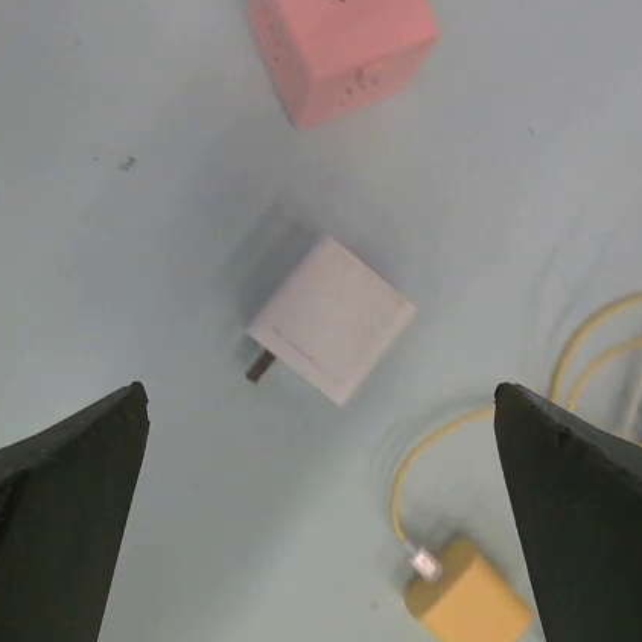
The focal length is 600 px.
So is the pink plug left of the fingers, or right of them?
Right, judging by the image.

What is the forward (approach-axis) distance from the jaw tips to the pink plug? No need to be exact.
6 inches ahead.

